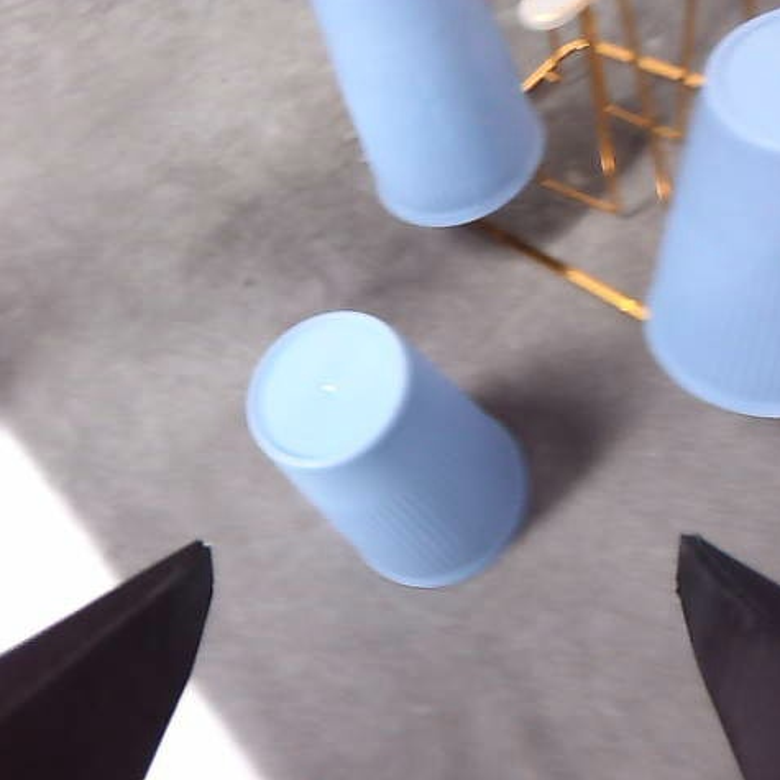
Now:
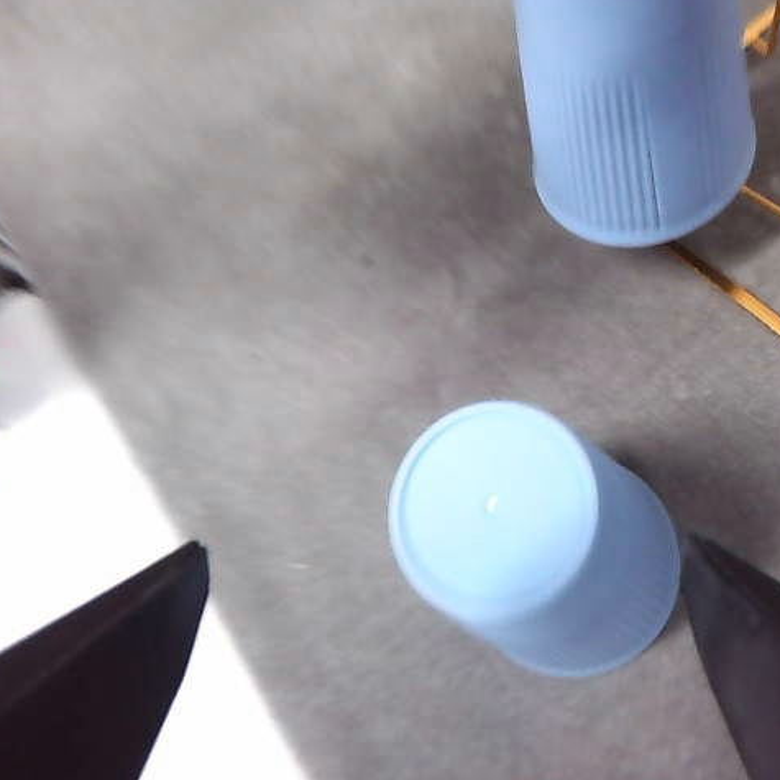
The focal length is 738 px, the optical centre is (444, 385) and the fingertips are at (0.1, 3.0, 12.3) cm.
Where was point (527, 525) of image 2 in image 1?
[355, 396]
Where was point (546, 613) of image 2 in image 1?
[370, 457]
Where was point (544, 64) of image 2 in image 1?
[356, 66]
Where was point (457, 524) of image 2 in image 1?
[302, 407]
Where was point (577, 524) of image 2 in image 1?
[391, 386]
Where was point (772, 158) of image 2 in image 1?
[566, 159]
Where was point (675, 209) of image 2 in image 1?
[483, 189]
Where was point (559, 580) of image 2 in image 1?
[377, 428]
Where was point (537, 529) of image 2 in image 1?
[363, 397]
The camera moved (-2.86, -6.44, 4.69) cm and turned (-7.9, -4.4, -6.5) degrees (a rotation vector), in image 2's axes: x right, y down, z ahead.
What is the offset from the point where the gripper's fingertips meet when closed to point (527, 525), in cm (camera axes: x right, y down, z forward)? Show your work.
In image 1: (355, 396)
Lens distortion: small
With the camera's turn undone = (355, 396) rotated by (7.9, 4.4, 6.5) degrees = (417, 287)
Shift in y = 287 - 525 = -238 px
Pixels from centre = 287 - 385 = -98 px
Depth = (focal length · move down - pixels from centre · move ahead) / shift = (738 · (-6.44) - (-98) · 4.69) / (-238) = (-4752.72 - (-459.62)) / (-238) = -4293.1 / (-238) = 18.0 cm
Right of the camera = (x - centre x) · depth / focal length = (527 - 444) · 18.0 / 738 = 2.0 cm
Down from the camera = (y - centre y) · depth / focal length = (525 - 385) · 18.0 / 738 = 3.4 cm
From the fingertips = (right, down, depth) - fingertips = (2.0, 3.4, 18.0) - (0.1, 3.0, 12.3) = (1.9, 0.4, 5.7) cm
Between the fingers? no
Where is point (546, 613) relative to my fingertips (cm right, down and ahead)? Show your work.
In image 1: (370, 457)
Lens distortion: small
With the camera's turn undone = (370, 457) rotated by (7.9, 4.4, 6.5) degrees = (425, 350)
Shift in y = 350 - 613 = -263 px
Pixels from centre = 350 - 385 = -35 px
Depth = (focal length · move down - pixels from centre · move ahead) / shift = (738 · (-6.44) - (-35) · 4.69) / (-263) = (-4752.72 - (-164.15)) / (-263) = -4588.57 / (-263) = 17.4 cm
Right of the camera = (x - centre x) · depth / focal length = (546 - 444) · 17.4 / 738 = 2.4 cm
Down from the camera = (y - centre y) · depth / focal length = (613 - 385) · 17.4 / 738 = 5.4 cm
From the fingertips = (right, down, depth) - fingertips = (2.4, 5.4, 17.4) - (0.1, 3.0, 12.3) = (2.3, 2.4, 5.1) cm
Between the fingers? no
